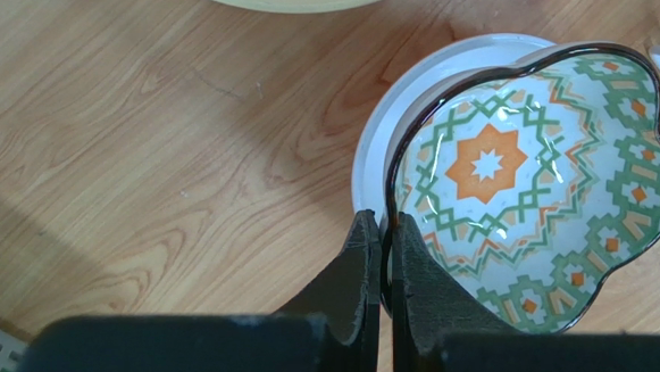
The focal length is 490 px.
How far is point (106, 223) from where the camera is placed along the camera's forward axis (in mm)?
253

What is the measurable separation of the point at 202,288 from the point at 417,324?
22.1cm

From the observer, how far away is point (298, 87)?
23.2cm

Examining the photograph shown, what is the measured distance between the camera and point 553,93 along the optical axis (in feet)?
0.486

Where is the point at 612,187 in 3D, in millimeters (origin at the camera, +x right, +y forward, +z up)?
(93, 151, -1)

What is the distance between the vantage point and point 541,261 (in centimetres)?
16.3

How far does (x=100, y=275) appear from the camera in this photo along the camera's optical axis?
0.264 m

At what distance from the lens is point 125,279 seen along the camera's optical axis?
266 millimetres

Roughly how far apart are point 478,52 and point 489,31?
64 mm

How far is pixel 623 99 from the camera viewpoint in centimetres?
14.0

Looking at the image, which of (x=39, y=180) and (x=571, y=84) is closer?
(x=571, y=84)

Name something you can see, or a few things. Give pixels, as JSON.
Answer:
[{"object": "white bowl", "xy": [401, 109]}]

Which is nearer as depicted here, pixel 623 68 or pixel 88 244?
pixel 623 68

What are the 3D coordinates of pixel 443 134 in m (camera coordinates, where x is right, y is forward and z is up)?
(0.036, 0.152, 0.016)

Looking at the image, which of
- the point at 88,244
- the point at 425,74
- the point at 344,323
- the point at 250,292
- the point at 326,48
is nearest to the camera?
the point at 344,323

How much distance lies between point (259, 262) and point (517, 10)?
184 millimetres

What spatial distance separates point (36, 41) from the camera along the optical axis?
8.52 inches

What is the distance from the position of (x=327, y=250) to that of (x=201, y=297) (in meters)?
0.071
